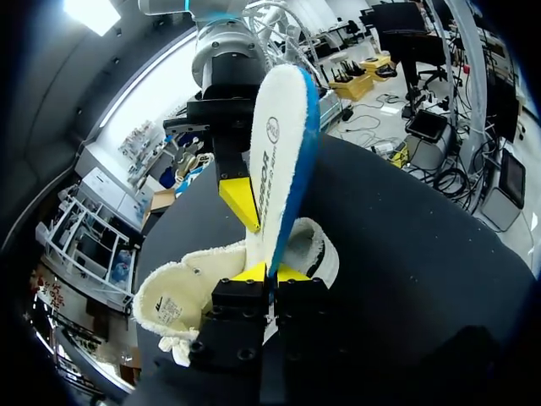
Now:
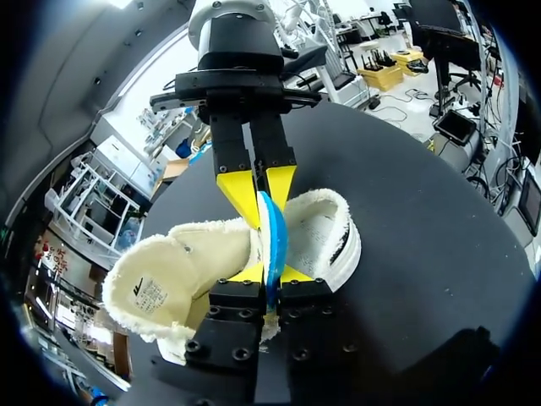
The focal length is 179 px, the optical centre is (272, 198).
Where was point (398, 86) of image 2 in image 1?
[369, 94]
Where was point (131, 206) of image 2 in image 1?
[120, 239]
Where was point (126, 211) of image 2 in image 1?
[116, 243]
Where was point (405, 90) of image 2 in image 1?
[376, 96]
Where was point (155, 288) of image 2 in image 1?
[172, 305]
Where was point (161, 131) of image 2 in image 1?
[144, 161]
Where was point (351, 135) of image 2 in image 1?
[320, 159]
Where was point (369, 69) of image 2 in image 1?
[340, 81]
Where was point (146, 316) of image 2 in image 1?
[168, 326]
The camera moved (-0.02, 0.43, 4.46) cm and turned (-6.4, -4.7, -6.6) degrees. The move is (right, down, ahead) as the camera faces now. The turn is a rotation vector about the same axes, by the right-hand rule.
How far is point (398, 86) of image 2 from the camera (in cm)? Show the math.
Same point in image 1: (369, 94)
Lens distortion: too large to triangulate
Estimated depth: about 134.3 cm
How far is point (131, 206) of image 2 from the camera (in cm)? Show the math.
Same point in image 1: (120, 239)
Lens distortion: too large to triangulate
Estimated depth: about 269.3 cm
